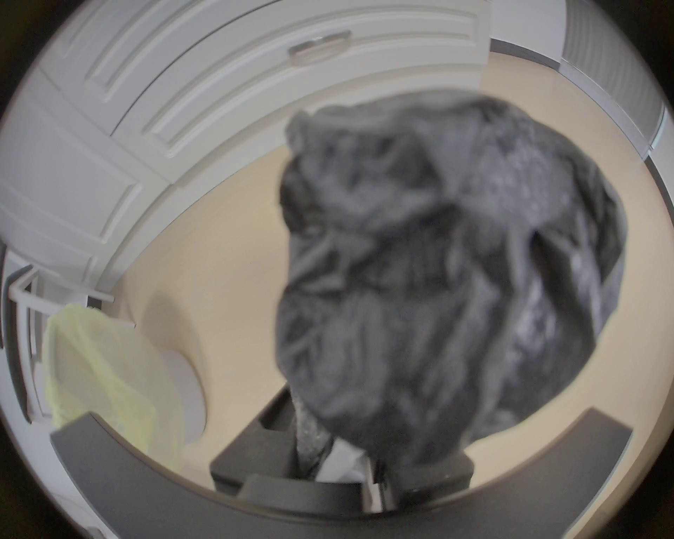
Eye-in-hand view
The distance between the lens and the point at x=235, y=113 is 23.0 cm.
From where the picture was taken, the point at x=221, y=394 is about 20.6 cm away.
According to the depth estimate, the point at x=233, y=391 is 20.3 cm from the camera.
